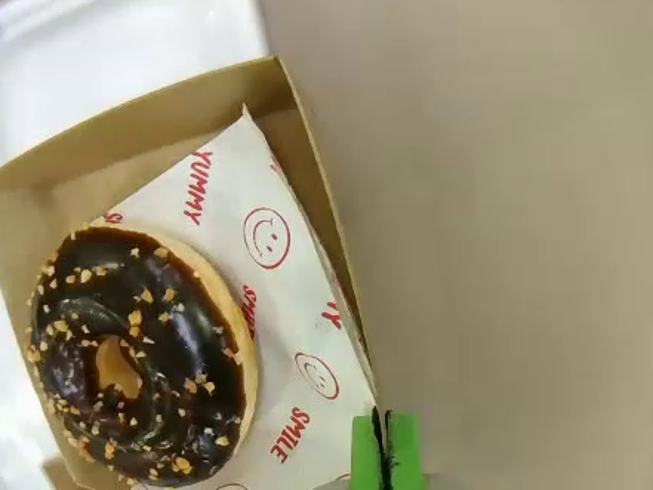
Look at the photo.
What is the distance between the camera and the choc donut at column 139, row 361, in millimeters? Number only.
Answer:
151
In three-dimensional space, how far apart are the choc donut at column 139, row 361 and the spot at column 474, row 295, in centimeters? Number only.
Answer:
20.2
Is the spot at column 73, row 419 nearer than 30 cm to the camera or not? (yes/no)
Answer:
Yes.
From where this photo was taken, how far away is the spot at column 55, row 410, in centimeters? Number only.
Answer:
17.1
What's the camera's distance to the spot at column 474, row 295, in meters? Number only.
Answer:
0.297
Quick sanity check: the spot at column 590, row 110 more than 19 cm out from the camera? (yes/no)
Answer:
Yes.
